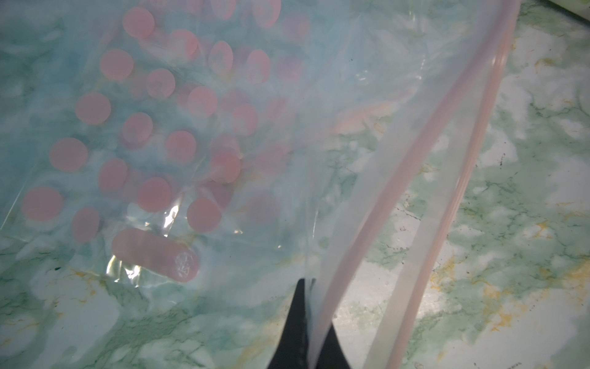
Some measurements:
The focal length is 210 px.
The zip-top bag at (223, 127) is at a depth of 18.5 centimeters.
The distance from the spot at pixel (384, 272) to the zip-top bag at (223, 127) is 18.4 centimeters.
The distance from the camera to the spot at pixel (265, 141) is 18.5 centimeters.
In this photo, of the spot at pixel (546, 20) and the spot at pixel (388, 322), the one closer to the camera is the spot at pixel (388, 322).
